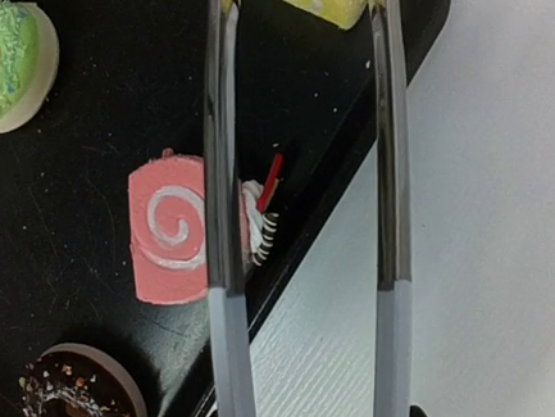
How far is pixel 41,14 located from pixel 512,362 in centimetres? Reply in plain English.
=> About 30 cm, straight-line.
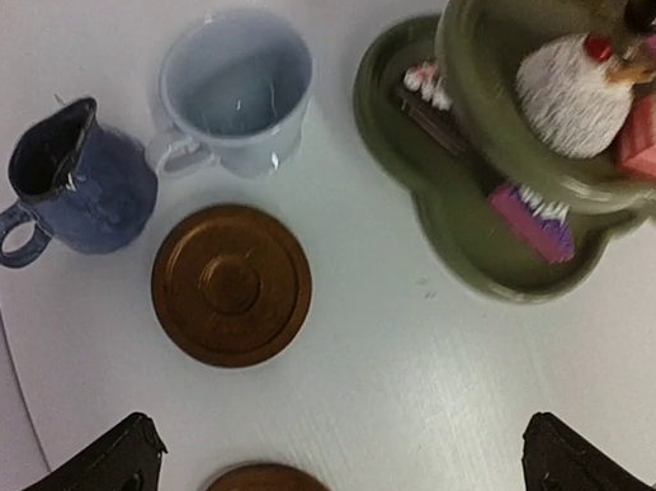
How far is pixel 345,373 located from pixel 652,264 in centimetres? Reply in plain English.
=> About 29 cm, straight-line.
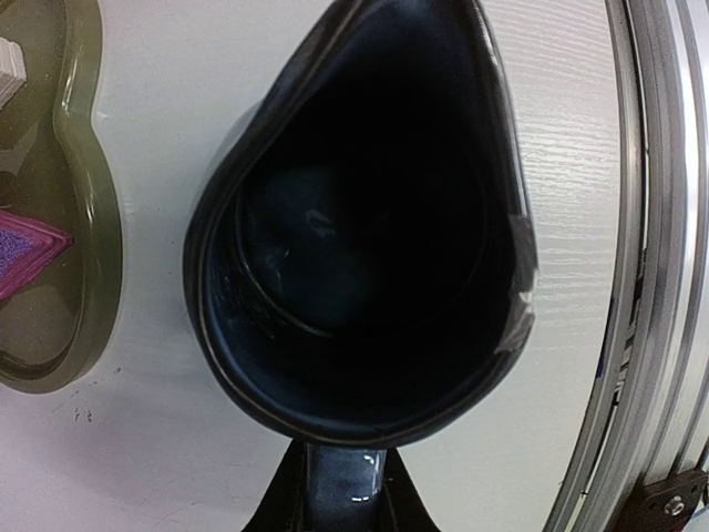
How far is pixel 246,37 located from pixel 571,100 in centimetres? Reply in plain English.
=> About 14 cm, straight-line.
